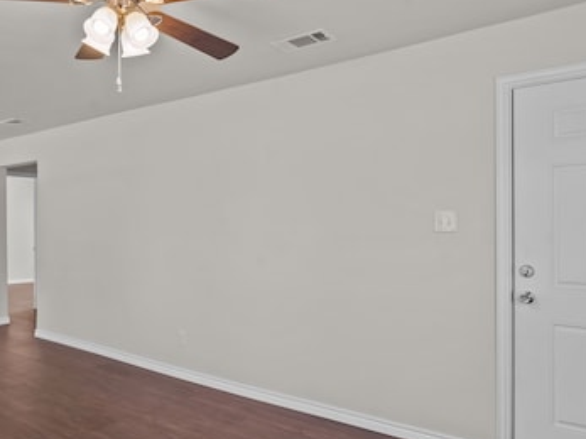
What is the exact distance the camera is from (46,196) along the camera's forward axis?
18.5ft

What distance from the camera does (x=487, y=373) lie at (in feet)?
10.0

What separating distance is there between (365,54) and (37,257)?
4.56 meters

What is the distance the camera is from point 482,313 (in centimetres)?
307

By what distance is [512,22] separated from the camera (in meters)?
3.00

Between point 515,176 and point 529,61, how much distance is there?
63 cm

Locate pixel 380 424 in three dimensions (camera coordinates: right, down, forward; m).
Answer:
(0.55, 1.34, 3.36)

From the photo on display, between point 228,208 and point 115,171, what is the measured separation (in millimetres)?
1575

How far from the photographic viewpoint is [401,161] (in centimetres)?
331

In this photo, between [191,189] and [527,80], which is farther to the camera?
[191,189]

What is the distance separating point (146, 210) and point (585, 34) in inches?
139

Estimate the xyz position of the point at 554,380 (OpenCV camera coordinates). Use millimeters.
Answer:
(1389, 875, 2911)

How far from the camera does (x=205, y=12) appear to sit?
2641 mm

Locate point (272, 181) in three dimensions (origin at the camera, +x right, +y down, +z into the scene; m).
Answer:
(-0.18, -0.29, 3.86)

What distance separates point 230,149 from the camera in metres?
4.11

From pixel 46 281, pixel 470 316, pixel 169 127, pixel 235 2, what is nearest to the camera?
pixel 235 2

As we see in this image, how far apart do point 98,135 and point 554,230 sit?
419cm

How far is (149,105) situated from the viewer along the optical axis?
15.2 feet

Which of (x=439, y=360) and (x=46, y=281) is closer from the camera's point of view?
(x=439, y=360)

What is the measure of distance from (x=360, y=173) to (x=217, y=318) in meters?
1.72

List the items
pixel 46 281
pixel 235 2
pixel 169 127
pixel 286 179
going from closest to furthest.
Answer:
pixel 235 2, pixel 286 179, pixel 169 127, pixel 46 281

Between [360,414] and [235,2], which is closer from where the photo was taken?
[235,2]

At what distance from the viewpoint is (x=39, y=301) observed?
574 centimetres
